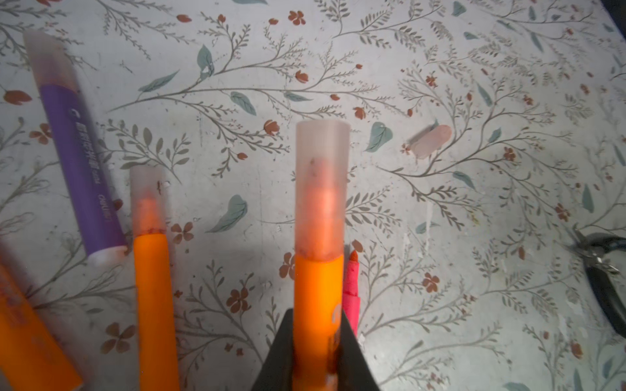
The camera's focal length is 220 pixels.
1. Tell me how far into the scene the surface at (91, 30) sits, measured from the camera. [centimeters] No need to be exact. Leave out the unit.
15
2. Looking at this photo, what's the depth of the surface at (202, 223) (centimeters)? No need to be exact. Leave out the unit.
13
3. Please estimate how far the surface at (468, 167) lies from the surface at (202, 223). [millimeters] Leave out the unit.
226
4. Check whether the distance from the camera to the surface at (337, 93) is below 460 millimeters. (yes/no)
yes
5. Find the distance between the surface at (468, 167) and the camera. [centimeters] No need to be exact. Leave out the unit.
20
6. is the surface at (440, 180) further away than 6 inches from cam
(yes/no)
yes
